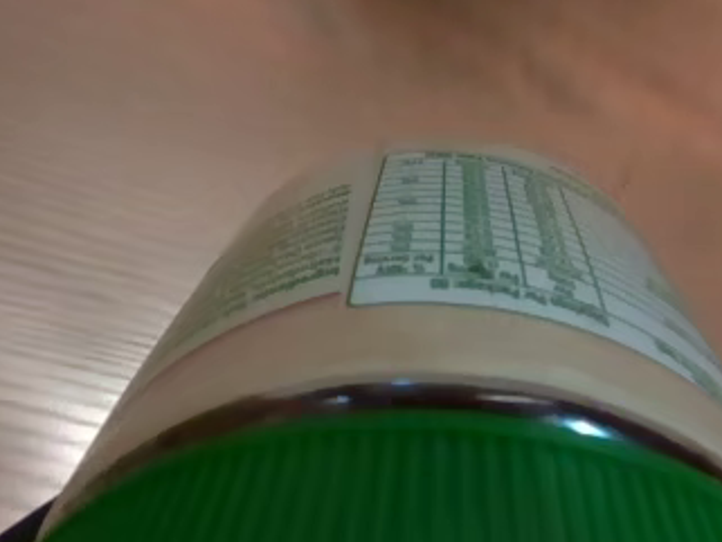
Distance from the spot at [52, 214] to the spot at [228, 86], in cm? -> 6.5cm.
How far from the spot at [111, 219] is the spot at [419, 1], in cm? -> 11.5cm.
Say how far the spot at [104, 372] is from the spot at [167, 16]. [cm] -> 11.2cm.
